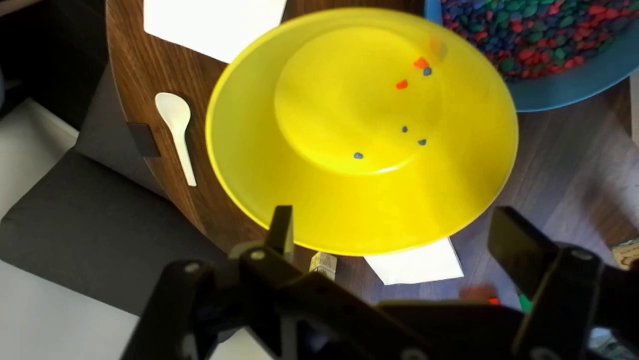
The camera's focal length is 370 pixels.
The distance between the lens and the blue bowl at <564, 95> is 30.0 centimetres.
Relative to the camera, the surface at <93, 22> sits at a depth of 142.3 centimetres.
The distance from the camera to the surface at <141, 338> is 8.2 centimetres.
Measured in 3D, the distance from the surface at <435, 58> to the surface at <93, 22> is 163.0 centimetres.
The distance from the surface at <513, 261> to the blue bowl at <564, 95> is 22.6 centimetres.
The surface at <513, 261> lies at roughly 14.1 centimetres from the camera.
